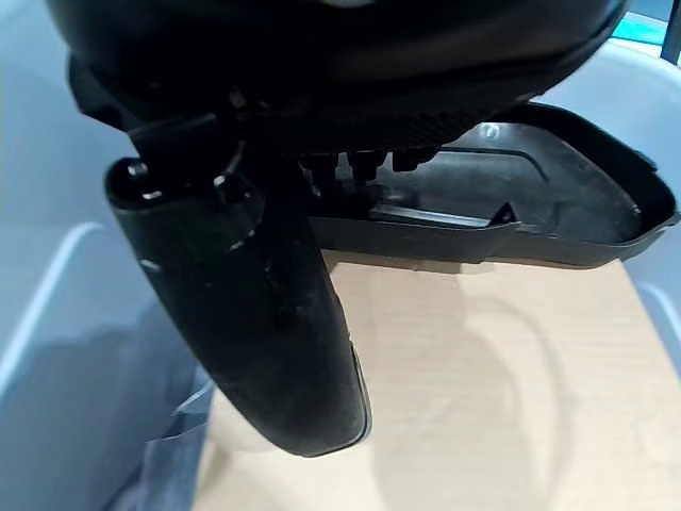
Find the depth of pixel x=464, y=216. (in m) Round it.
It's roughly 0.20 metres from the lens.

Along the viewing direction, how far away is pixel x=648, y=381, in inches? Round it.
The camera is 7 inches from pixel x=648, y=381.

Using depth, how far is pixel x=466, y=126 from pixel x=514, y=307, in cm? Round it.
My estimate is 17 centimetres.

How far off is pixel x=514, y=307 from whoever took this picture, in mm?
About 199 millimetres from the camera.

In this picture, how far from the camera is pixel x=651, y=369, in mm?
Maybe 182 millimetres.

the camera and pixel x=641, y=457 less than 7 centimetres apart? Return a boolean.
False

